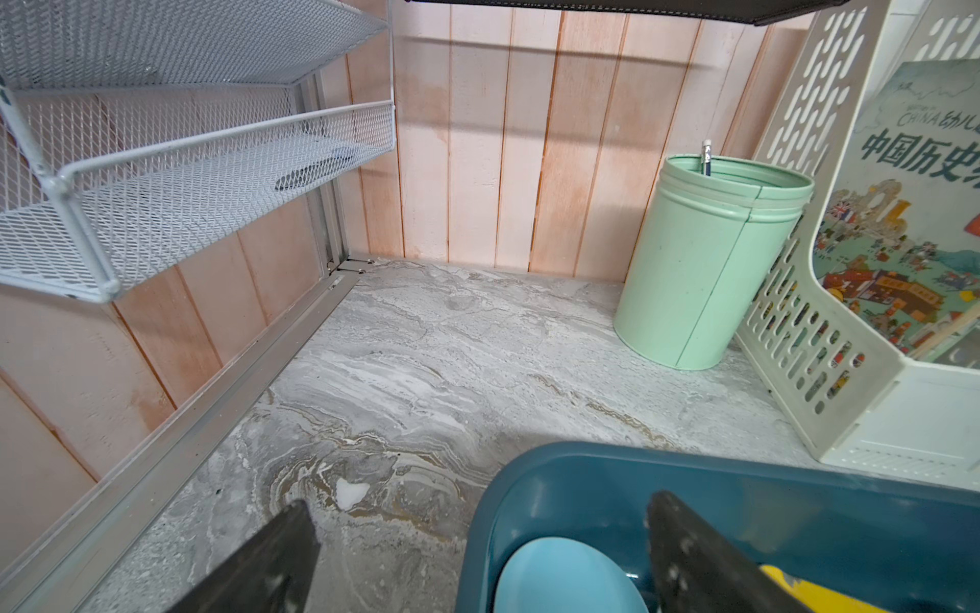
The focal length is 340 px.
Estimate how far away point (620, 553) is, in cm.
17.8
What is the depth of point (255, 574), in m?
0.070
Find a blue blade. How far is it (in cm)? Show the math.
Pixel: (563, 578)
Edge pixels: (500, 574), (627, 574)
Size in pixels = 627 - 500 = 127 px
True size ≈ 6.0 cm
Distance = focal length * true size / size in pixels = 340 * 6.0 / 127 = 16.1 cm
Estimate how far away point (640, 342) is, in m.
0.327
